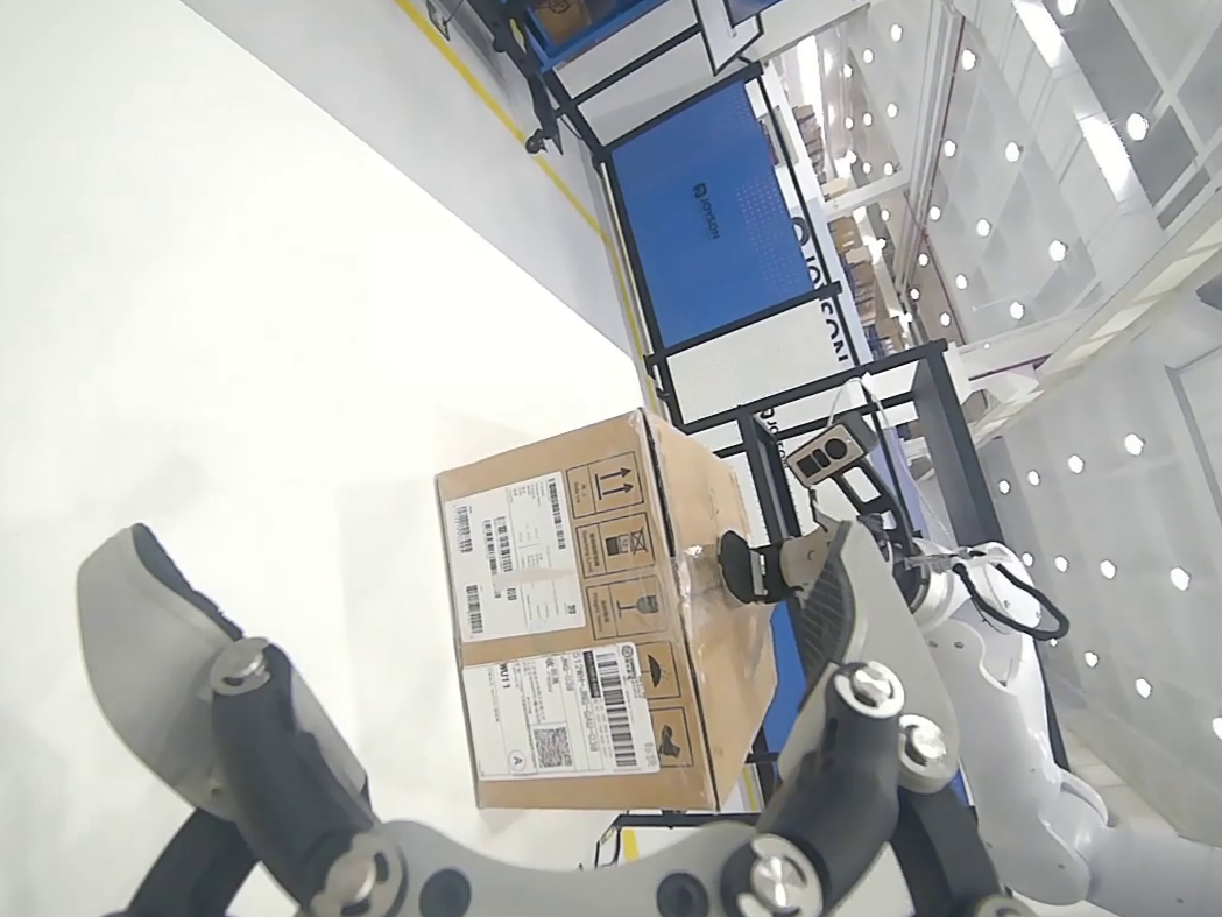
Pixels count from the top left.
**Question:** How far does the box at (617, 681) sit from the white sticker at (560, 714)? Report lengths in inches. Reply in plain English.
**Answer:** My estimate is 1.8 inches.

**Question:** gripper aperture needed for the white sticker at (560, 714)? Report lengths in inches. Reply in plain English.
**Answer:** It measures about 2.9 inches.

